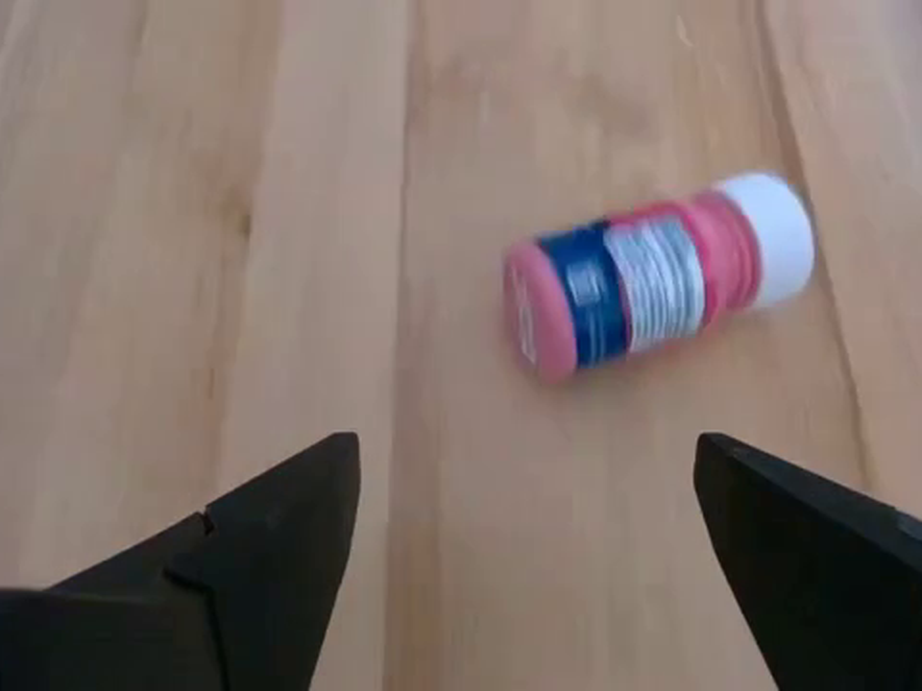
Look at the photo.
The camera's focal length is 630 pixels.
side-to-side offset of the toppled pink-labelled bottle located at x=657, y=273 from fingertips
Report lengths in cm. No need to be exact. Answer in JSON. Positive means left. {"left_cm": -4}
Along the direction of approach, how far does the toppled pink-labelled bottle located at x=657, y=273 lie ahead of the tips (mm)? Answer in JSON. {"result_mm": 65}
